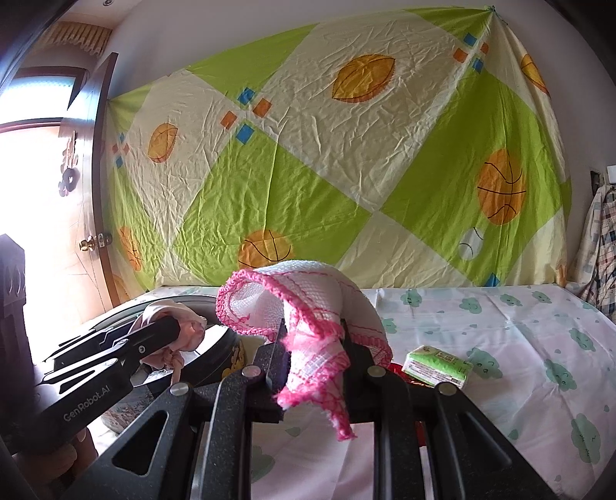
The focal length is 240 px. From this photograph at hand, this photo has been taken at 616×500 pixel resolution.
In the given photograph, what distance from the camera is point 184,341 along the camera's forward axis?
0.492ft

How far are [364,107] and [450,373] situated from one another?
1.517 ft

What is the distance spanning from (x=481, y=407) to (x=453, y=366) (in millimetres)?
59

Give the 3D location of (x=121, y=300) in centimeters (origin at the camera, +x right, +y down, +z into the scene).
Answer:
(-80.5, 15.3, 76.3)

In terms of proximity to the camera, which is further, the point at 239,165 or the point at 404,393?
the point at 239,165

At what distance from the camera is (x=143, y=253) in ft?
2.140

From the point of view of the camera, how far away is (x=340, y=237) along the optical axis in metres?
0.484

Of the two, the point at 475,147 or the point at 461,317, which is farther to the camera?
the point at 475,147

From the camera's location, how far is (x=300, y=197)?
468mm

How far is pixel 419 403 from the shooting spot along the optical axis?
0.064 meters

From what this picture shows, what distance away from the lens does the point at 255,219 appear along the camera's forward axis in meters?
0.509

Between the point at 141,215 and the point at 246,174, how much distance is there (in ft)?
1.383

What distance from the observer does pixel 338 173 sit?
1.433 feet

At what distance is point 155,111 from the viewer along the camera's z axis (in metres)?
0.500

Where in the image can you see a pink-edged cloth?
(303, 308)

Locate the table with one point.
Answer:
[520,346]

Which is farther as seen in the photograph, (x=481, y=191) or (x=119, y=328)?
(x=481, y=191)

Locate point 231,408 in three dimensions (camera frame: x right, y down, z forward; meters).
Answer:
(-0.024, 0.043, 0.058)

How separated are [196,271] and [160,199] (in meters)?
0.244
